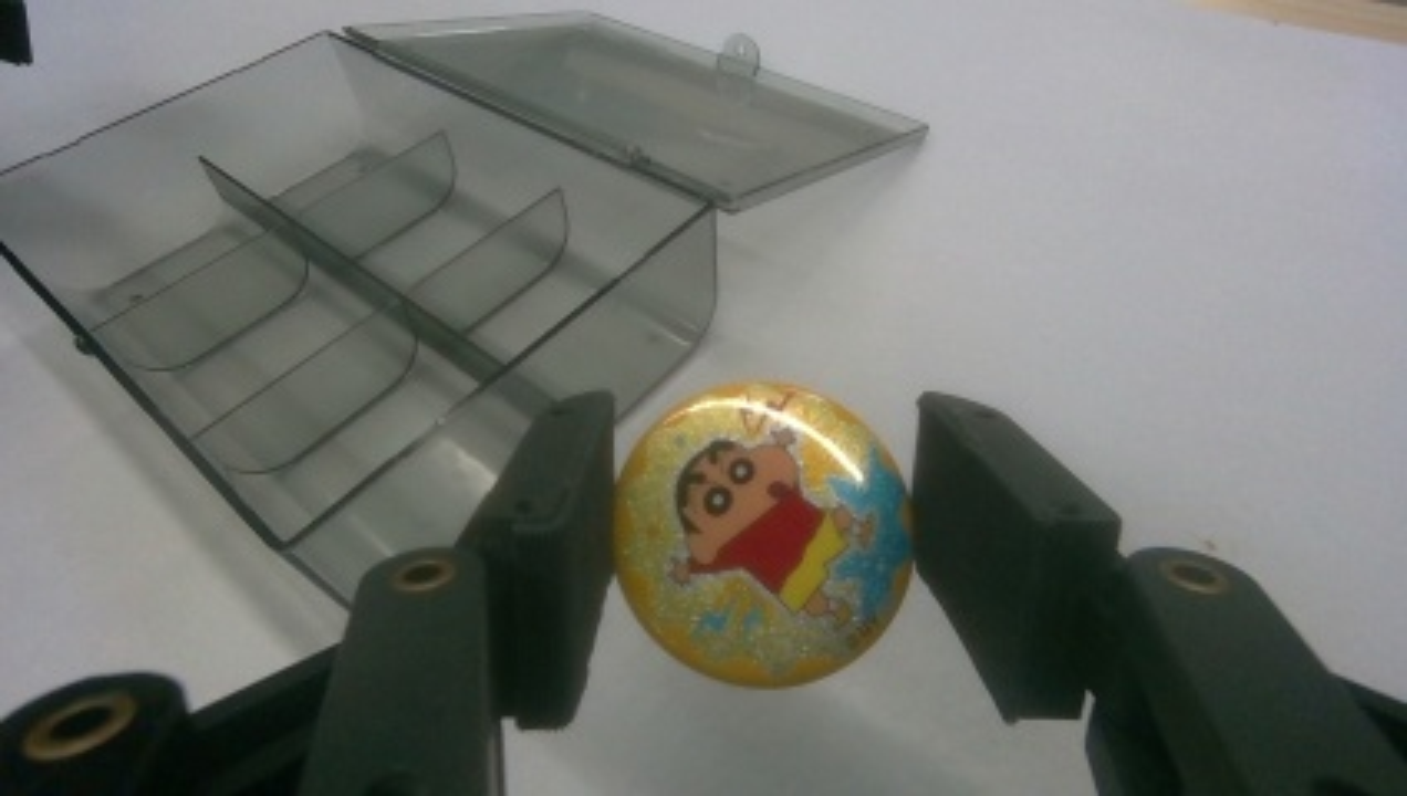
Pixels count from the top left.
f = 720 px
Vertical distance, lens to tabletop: 15.7 cm
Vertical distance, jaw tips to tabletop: 6.5 cm
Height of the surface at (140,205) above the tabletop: 2.1 cm
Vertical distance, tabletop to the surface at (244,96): 3.8 cm
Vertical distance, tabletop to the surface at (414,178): 1.6 cm
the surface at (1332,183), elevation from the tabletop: 0.0 cm
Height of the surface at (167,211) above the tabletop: 1.5 cm
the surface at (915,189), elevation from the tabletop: 0.0 cm
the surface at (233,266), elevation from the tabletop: 2.2 cm
